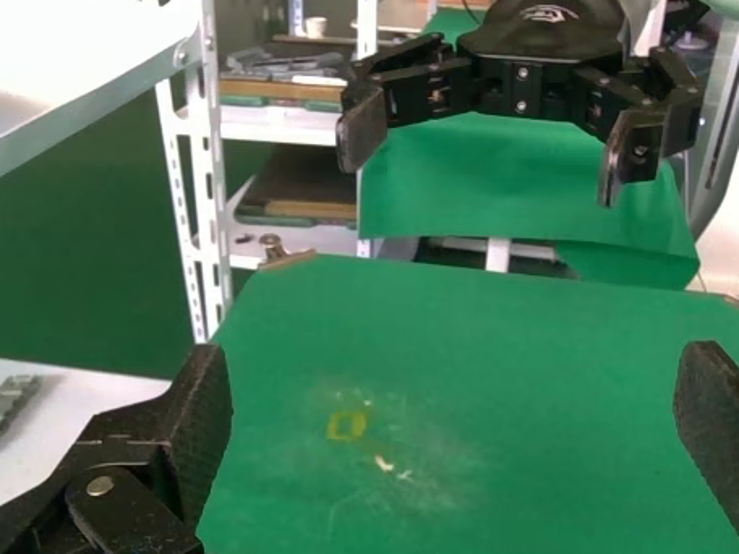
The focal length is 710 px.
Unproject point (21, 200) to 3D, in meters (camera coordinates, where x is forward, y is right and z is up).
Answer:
(2.795, -1.339, 0.293)

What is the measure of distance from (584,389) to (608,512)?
0.489 ft

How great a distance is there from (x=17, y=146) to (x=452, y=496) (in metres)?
0.372

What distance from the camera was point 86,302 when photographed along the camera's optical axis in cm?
218.9

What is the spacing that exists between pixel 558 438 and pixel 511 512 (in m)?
0.098

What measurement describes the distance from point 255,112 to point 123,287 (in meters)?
0.801

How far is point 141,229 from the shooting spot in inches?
102.92

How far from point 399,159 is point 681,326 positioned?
70.6 centimetres

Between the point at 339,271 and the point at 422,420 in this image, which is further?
the point at 339,271

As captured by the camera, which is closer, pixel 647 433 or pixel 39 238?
pixel 647 433

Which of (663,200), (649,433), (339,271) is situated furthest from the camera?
(663,200)

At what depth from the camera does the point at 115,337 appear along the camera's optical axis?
6.700 feet

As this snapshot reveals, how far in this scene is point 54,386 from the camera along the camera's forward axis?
795 mm

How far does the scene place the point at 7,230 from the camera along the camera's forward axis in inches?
101.01

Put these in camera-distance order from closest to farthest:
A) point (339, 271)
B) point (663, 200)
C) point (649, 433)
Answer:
point (649, 433)
point (339, 271)
point (663, 200)

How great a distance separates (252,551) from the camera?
0.471 meters

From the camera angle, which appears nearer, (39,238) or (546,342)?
(546,342)

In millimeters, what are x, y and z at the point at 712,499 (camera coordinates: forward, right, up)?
(525, 266, -173)

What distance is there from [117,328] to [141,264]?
0.358 metres

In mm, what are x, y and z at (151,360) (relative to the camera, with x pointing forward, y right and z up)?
(1951, -596, -231)

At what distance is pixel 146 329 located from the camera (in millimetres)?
2077

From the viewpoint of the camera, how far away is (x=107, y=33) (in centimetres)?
53.9

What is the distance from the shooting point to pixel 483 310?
29.62 inches
